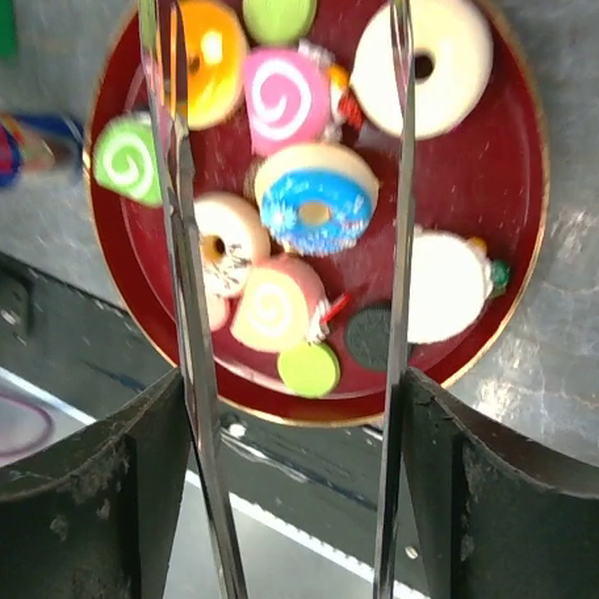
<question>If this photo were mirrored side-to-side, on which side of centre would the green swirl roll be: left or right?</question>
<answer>right</answer>
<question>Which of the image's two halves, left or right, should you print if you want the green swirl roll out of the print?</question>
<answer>right</answer>
